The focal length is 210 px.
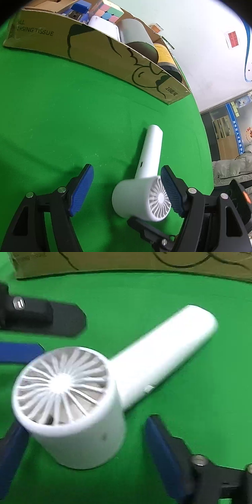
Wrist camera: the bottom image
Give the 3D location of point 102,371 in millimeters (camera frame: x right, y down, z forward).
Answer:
(-12, -3, 103)

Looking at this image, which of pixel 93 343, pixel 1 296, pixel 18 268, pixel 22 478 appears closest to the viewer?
pixel 1 296

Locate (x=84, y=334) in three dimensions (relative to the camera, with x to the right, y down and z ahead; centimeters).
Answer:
(-3.9, -4.2, 19.7)

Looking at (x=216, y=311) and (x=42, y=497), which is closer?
(x=42, y=497)

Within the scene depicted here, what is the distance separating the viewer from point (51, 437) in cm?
9.0

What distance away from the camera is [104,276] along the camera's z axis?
0.830 feet

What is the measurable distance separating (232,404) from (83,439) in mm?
110

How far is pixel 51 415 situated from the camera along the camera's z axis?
0.092 meters

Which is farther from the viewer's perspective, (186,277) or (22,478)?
(186,277)

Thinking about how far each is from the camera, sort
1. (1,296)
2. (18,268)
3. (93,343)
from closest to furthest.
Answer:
(1,296) < (93,343) < (18,268)

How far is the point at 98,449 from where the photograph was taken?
4.42 inches

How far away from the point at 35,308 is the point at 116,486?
0.114m

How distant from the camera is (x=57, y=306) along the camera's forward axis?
0.314 feet

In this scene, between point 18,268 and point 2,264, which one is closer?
point 18,268

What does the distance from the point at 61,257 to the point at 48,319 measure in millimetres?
222

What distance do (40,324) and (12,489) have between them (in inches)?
4.80

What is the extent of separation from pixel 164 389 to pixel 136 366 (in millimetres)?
33

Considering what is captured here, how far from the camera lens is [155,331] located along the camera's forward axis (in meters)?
0.154

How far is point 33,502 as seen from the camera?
0.386 ft

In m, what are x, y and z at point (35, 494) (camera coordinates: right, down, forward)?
(-0.059, 0.084, 0.121)

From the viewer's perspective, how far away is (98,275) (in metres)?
0.258

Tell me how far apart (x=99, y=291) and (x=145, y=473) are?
204 millimetres

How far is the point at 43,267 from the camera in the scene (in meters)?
0.275
